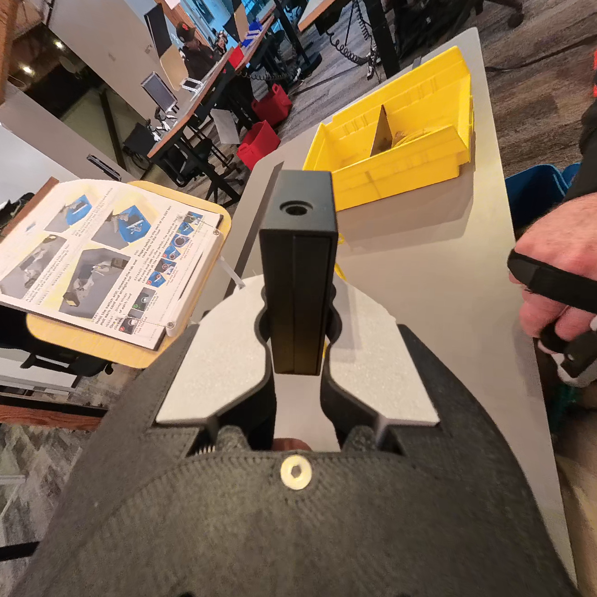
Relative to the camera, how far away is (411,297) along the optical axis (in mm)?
376

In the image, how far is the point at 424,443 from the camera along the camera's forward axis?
0.06 m

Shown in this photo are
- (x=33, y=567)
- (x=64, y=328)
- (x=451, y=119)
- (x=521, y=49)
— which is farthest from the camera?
(x=521, y=49)

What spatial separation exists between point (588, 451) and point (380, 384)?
347 millimetres

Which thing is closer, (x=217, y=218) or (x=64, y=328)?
(x=64, y=328)

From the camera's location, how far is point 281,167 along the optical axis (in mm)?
878

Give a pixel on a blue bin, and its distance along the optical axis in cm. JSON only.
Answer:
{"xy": [536, 193], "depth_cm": 78.7}

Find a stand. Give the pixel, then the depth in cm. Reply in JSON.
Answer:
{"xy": [144, 356], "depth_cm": 40.2}

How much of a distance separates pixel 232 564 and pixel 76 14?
864.8cm

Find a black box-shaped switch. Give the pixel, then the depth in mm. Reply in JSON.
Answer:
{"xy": [298, 258], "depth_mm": 82}

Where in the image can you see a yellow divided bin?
[404, 135]

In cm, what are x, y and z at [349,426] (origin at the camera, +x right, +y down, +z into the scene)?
(1.4, 3.6, 7.0)

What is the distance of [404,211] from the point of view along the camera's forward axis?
0.46 meters

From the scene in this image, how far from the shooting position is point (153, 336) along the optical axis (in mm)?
410

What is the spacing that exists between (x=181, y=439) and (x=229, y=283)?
685 millimetres

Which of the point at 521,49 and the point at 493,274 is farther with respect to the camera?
the point at 521,49

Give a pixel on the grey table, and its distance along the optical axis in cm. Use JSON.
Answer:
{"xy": [436, 323], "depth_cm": 33.8}

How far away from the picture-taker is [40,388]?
2.95m

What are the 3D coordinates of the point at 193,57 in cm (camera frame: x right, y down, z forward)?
(-99.8, -229.9, 238.8)

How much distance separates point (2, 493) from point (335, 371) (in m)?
5.05

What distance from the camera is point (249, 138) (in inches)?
116.25

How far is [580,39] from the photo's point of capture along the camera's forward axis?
121.8 centimetres
